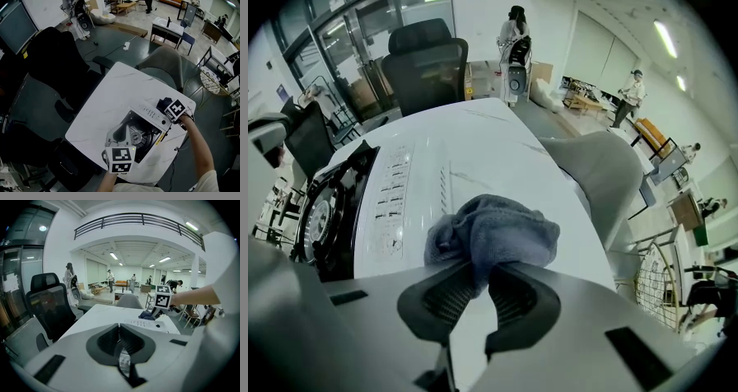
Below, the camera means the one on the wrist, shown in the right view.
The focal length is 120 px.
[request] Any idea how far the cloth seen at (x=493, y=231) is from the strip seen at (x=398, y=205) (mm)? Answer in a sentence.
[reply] The real-world distance between the cloth seen at (x=493, y=231) and the strip seen at (x=398, y=205) is approximately 88 mm.
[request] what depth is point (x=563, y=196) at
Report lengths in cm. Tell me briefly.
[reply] Point (x=563, y=196) has a depth from the camera of 20.6 cm.
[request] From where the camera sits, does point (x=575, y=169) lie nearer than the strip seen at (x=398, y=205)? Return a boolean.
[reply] false
